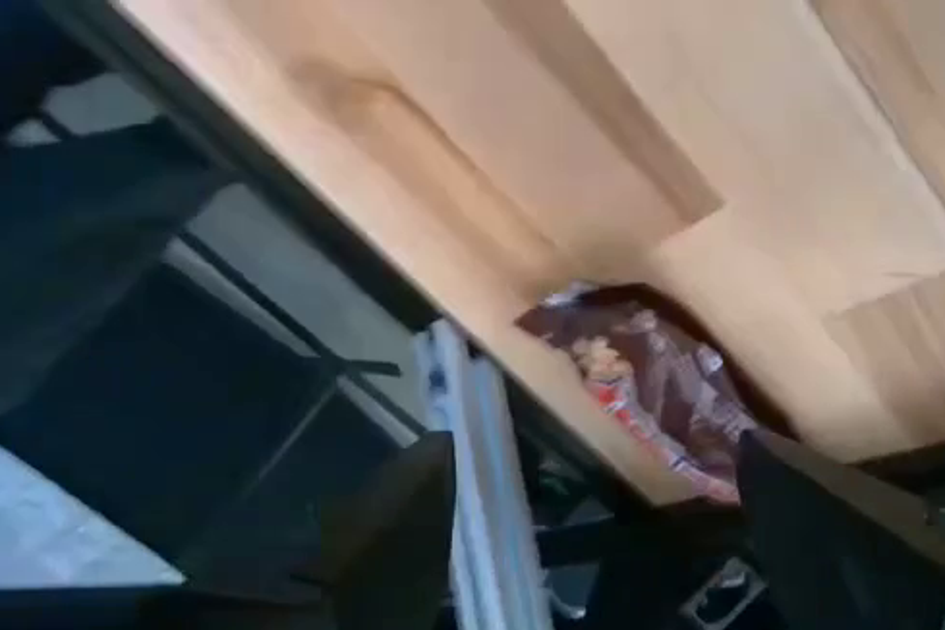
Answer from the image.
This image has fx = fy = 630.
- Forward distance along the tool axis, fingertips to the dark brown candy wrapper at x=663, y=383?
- roughly 5.3cm
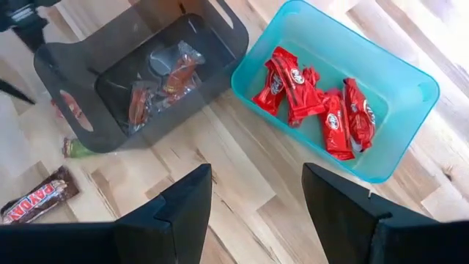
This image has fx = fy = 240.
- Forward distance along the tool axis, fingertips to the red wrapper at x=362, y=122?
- roughly 16.9cm
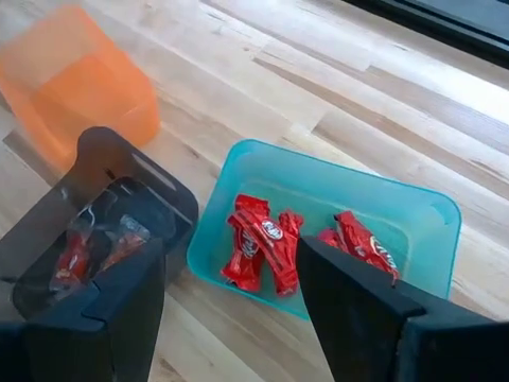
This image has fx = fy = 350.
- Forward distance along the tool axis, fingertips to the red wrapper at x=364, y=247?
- roughly 16.4cm
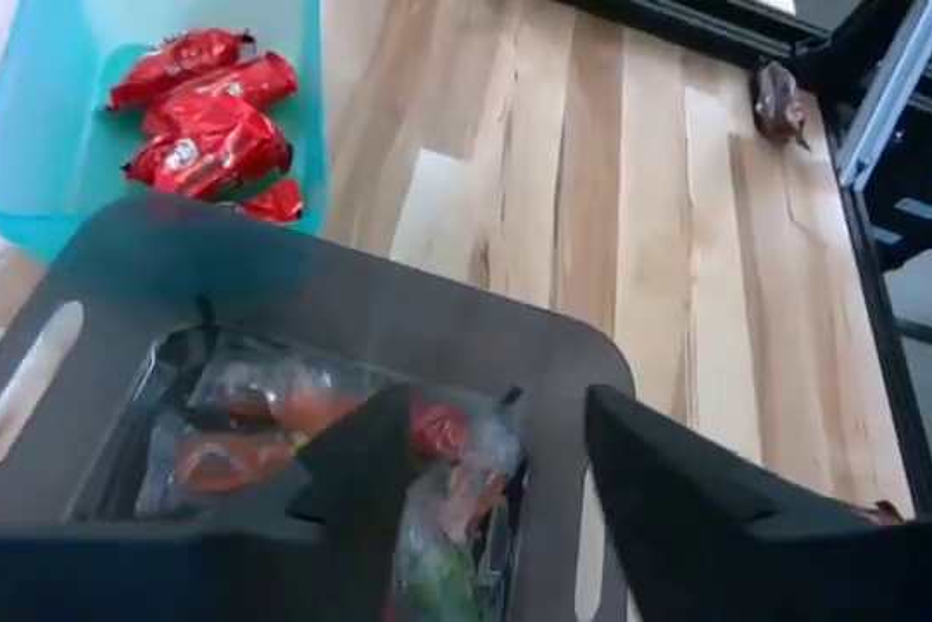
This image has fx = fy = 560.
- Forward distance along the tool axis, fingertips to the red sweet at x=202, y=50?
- roughly 24.1cm
